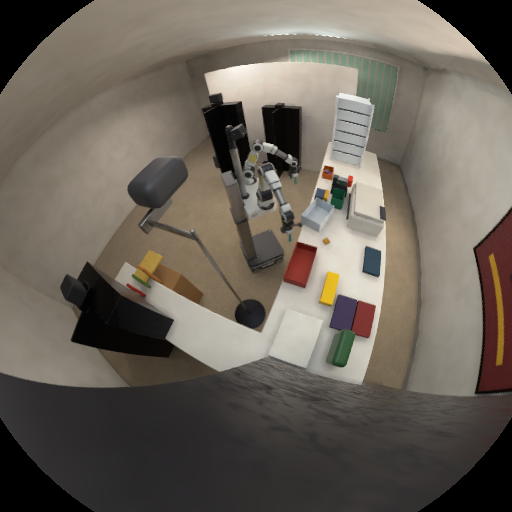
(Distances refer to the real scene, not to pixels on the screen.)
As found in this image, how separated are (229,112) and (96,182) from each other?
9.185ft

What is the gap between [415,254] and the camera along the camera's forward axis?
2.067 m

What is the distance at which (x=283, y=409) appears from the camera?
6.67 inches

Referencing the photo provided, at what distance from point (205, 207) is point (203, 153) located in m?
2.288

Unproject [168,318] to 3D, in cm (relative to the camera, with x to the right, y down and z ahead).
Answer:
(-68.7, 49.1, 126.4)

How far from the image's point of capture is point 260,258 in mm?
2103

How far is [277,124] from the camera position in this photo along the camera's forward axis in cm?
230.2

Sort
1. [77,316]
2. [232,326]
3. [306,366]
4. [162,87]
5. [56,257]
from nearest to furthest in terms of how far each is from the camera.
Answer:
1. [306,366]
2. [232,326]
3. [56,257]
4. [77,316]
5. [162,87]

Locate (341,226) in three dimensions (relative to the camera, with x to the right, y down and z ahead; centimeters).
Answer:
(81.5, -28.1, 159.6)

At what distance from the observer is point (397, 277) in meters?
1.961

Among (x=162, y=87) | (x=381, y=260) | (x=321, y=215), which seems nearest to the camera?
(x=381, y=260)

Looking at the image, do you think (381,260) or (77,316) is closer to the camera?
(381,260)

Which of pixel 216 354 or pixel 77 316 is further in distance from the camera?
pixel 77 316

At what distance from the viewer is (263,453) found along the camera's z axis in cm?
6.6

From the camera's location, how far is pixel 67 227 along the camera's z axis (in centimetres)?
204.5

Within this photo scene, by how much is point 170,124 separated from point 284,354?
5165mm

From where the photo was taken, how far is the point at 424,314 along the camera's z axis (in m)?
1.501

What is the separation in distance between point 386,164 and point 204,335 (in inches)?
195.25

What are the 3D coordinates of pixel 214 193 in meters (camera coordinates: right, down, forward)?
(-0.772, -1.163, 3.205)

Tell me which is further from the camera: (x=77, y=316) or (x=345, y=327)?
(x=77, y=316)

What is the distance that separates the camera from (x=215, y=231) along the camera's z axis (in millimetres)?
2722

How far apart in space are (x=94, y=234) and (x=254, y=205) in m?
3.528

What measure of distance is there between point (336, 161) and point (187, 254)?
254.8 cm
